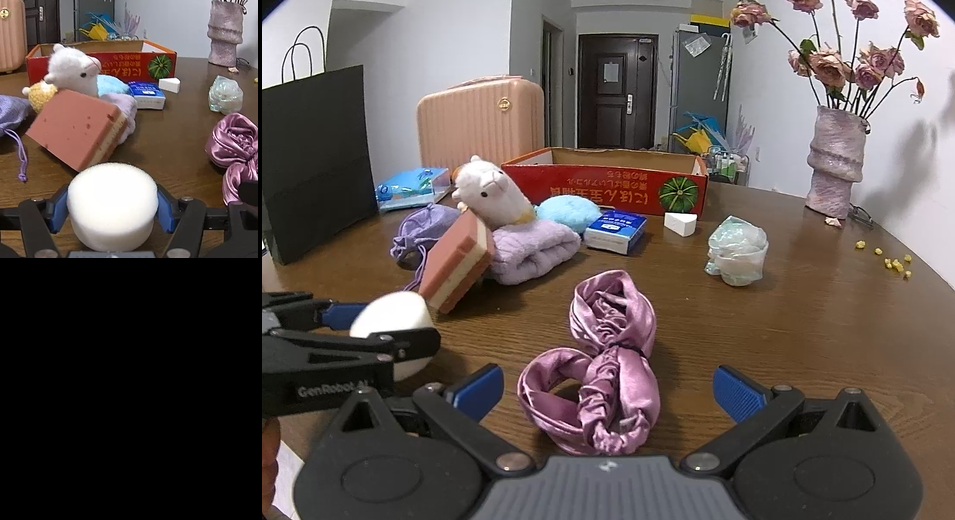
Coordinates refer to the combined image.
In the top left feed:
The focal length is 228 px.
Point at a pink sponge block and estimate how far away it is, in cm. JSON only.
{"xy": [80, 132], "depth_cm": 21.0}
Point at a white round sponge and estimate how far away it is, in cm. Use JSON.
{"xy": [112, 205], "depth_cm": 11.9}
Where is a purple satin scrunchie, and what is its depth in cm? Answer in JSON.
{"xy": [248, 155], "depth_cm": 18.9}
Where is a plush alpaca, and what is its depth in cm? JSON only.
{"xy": [75, 73], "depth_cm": 24.6}
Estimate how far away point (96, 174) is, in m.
0.14
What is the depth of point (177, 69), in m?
0.63
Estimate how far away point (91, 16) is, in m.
2.63
